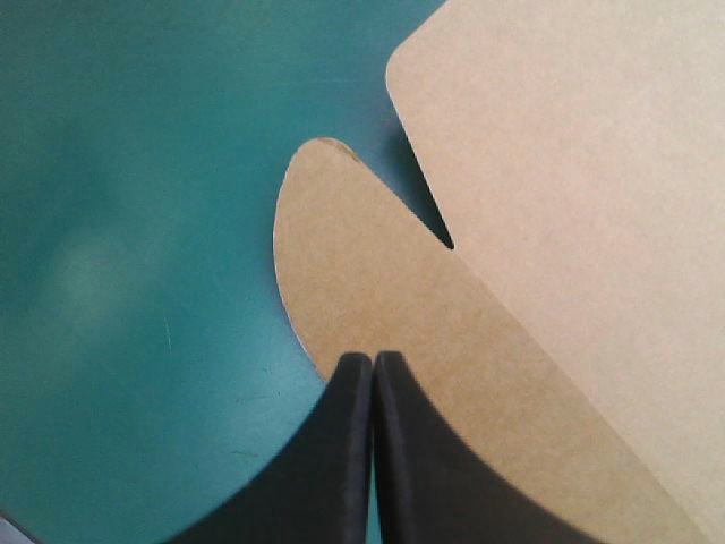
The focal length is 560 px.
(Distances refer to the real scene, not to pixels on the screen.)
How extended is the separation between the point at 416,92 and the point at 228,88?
0.419 ft

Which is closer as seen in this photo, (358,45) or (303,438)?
(303,438)

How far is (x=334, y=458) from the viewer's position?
79 millimetres

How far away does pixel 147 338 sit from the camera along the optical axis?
0.31 meters

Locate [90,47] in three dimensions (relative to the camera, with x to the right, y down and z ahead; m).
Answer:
(-0.172, -0.126, 0.357)

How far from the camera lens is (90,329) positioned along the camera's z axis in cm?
31.5

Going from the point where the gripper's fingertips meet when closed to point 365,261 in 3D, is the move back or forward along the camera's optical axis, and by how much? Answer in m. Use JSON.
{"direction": "forward", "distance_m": 0.171}

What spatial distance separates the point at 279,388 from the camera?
305mm

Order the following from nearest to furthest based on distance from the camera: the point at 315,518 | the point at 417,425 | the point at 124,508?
1. the point at 315,518
2. the point at 417,425
3. the point at 124,508

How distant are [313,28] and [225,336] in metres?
0.20

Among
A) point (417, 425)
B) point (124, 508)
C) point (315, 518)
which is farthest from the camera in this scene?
point (124, 508)

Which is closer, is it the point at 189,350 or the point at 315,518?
the point at 315,518

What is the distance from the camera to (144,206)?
0.33 metres

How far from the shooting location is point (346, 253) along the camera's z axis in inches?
11.81

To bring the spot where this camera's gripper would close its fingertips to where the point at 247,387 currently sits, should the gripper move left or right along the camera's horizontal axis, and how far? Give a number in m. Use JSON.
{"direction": "left", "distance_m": 0.063}

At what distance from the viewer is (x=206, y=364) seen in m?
0.31

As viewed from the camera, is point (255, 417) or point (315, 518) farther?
point (255, 417)

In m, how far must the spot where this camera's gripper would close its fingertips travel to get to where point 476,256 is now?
0.16

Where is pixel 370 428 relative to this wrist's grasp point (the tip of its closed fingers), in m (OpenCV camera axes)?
(0.000, 0.000, -0.023)

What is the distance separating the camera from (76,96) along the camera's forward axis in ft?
1.15

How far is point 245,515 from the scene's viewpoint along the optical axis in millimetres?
64

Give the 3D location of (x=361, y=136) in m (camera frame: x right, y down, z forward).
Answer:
(0.000, -0.066, 0.339)

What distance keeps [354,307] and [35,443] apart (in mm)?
184

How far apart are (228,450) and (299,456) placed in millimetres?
240

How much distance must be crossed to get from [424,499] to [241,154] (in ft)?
0.96

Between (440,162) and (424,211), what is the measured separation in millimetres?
52

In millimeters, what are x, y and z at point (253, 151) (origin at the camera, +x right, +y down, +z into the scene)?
(-65, -57, 338)
